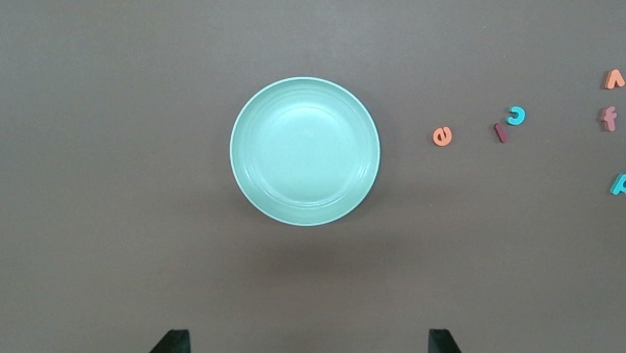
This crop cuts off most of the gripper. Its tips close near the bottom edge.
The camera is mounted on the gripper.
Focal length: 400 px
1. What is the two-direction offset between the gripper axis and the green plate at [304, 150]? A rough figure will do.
The sideways and vertical offset from the gripper's axis to the green plate at [304, 150] is 3 centimetres left and 8 centimetres up.
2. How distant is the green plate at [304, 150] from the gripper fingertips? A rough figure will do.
The fingertips are 40 centimetres from the green plate at [304, 150].
